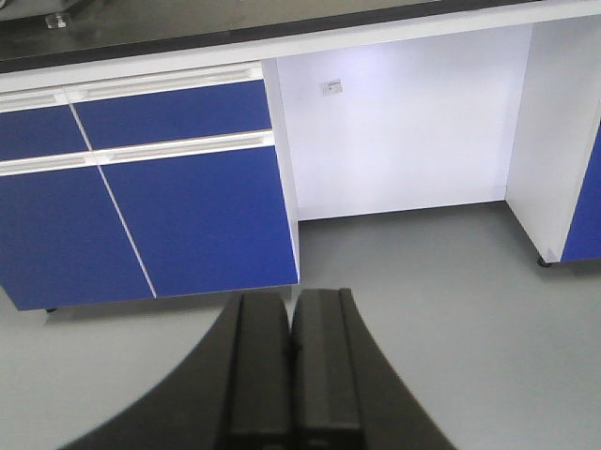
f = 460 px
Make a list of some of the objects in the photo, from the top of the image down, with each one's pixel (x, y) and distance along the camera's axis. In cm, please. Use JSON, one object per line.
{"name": "white electrical outlet", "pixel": [334, 86], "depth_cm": 125.9}
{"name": "blue cabinet", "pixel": [235, 107], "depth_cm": 93.4}
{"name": "blue cabinet", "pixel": [49, 130], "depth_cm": 96.9}
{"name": "blue cabinet", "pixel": [213, 221], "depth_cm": 111.0}
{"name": "blue cabinet", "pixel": [64, 241], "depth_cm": 115.0}

